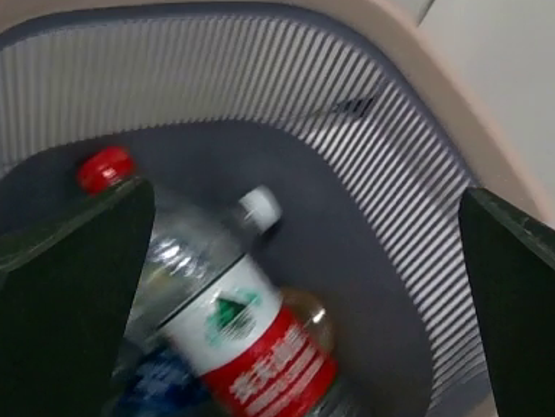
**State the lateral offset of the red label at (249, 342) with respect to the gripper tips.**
Approximately 3.7 cm to the left.

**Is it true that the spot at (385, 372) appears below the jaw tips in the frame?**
Yes.

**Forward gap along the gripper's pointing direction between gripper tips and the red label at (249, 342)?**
Looks like 2.7 cm.

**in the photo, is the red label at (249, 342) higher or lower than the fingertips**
The red label at (249, 342) is lower in the photo.

